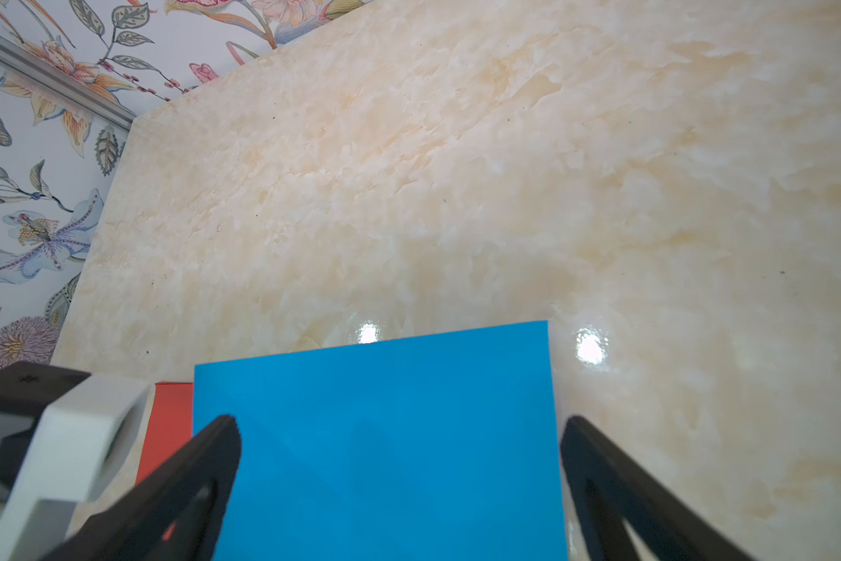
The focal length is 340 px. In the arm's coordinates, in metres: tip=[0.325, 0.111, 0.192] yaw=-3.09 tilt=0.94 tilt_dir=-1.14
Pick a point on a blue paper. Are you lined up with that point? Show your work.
Blue paper: pixel (399, 439)
Going straight down, the gripper lands at: (513, 416)
Offset right in the image: about -0.042 m
Offset up in the image: about -0.008 m
Image right, in the arm's axes = (cos(yaw), sin(yaw)) = (cos(-3.09), sin(-3.09)) = (-0.999, -0.052)
Image up, in the arm's axes = (-sin(yaw), cos(yaw)) = (0.052, -0.999)
Move = offset right * image right + offset up * image up = -0.042 * (-0.999, -0.052) + (-0.008) * (0.052, -0.999) = (0.042, 0.010) m
New position = tip + move = (0.325, 0.111) + (0.042, 0.010) = (0.367, 0.121) m
Length of the move = sqrt(0.042^2 + 0.010^2) = 0.043 m
Lined up (within 0.02 m)? 0.043 >= 0.02, so no
